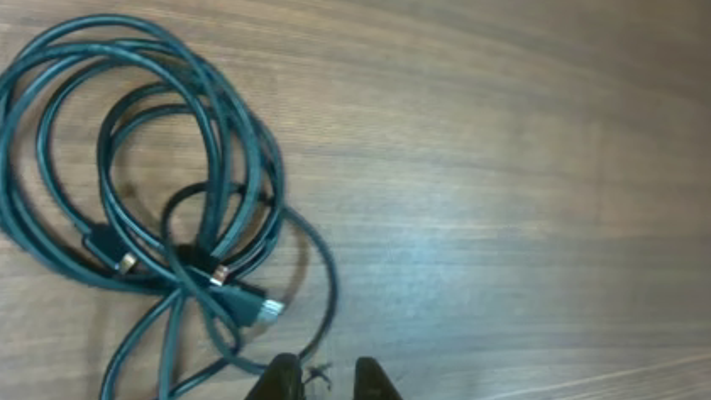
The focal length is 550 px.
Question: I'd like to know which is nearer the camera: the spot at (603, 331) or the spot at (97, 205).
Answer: the spot at (97, 205)

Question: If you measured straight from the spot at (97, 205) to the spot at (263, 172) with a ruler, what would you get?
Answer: roughly 93 millimeters

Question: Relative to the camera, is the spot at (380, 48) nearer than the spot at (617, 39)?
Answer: yes

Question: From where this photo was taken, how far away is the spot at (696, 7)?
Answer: roughly 577 millimeters

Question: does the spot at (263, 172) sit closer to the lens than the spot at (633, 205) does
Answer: yes

